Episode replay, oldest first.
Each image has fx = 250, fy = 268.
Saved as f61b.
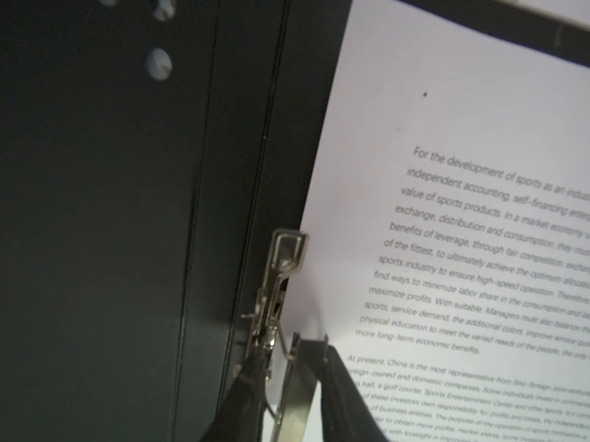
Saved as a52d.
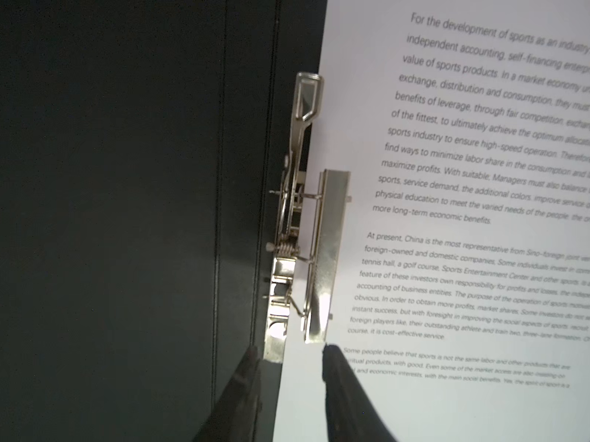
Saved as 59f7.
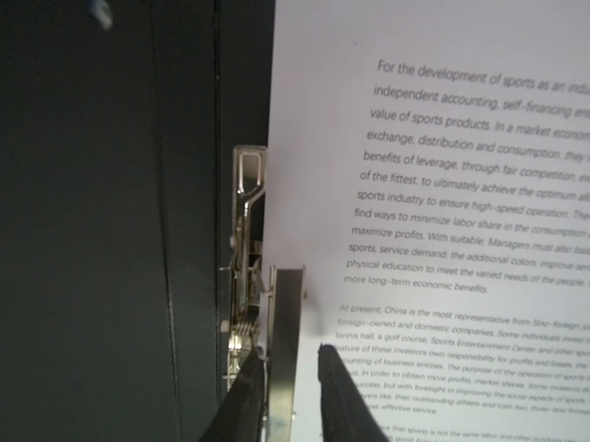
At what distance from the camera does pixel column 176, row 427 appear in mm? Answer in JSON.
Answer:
{"result_mm": 127}
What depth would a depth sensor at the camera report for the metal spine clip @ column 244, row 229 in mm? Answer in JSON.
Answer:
{"result_mm": 91}
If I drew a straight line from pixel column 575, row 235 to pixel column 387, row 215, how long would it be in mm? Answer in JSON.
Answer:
{"result_mm": 74}
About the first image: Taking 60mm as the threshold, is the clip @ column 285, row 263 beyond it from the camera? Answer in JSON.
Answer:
{"result": true}
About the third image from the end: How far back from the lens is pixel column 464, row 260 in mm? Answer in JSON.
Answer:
{"result_mm": 97}
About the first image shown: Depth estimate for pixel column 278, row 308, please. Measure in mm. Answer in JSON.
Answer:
{"result_mm": 99}
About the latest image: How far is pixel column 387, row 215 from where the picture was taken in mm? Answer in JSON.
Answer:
{"result_mm": 94}
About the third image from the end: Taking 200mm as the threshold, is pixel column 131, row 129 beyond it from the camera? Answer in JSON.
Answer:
{"result": false}
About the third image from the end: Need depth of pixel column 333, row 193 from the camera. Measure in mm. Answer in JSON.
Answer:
{"result_mm": 89}
